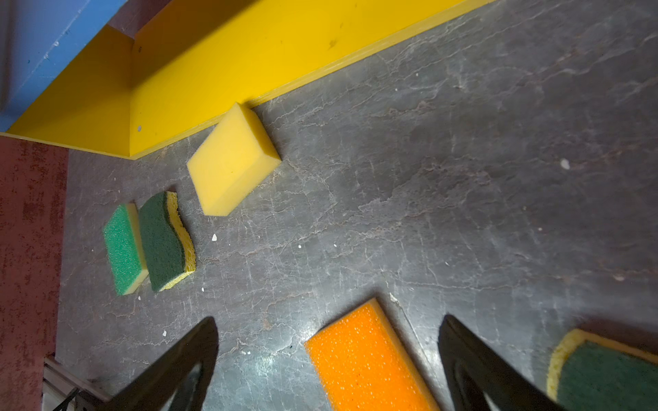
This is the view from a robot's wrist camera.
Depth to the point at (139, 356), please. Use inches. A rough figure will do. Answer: ~14 in.
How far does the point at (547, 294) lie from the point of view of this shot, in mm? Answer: ~143 mm.
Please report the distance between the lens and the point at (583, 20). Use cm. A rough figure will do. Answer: ~14 cm.
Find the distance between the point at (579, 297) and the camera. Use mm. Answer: ~137 mm.
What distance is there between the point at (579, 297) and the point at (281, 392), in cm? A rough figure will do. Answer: ~24 cm.
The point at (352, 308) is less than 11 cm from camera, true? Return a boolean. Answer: False
